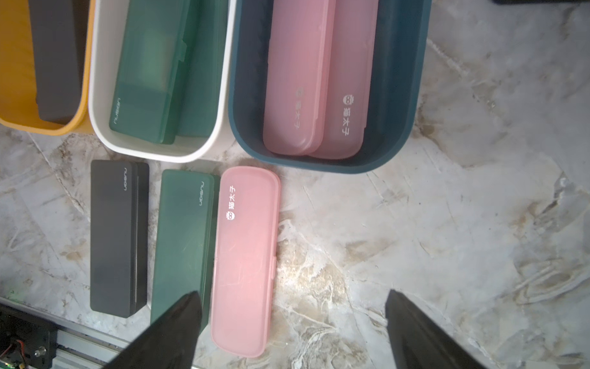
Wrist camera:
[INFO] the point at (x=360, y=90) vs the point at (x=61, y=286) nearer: point at (x=360, y=90)
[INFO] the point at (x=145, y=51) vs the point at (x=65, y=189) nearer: point at (x=145, y=51)
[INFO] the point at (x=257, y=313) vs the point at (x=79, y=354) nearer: point at (x=257, y=313)
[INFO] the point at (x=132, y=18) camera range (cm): 24
